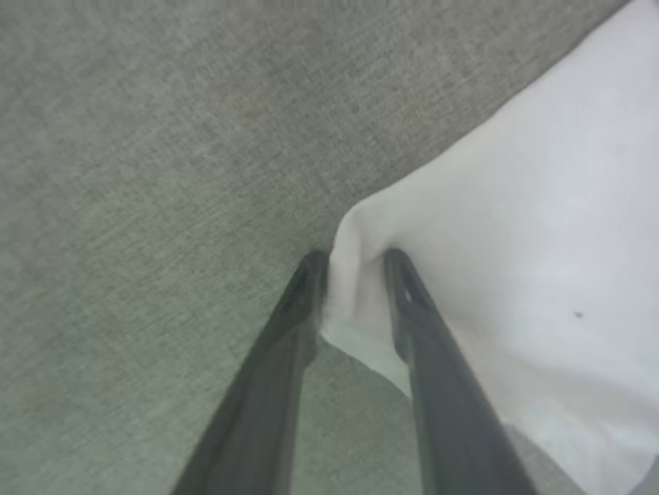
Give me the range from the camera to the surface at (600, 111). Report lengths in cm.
7.9 centimetres
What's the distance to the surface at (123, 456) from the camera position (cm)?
12.0 centimetres
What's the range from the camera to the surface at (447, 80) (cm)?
7.9 centimetres
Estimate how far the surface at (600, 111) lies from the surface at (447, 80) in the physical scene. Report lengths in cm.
4.4 centimetres
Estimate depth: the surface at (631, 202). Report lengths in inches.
3.3 inches
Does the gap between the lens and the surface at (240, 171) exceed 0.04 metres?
yes
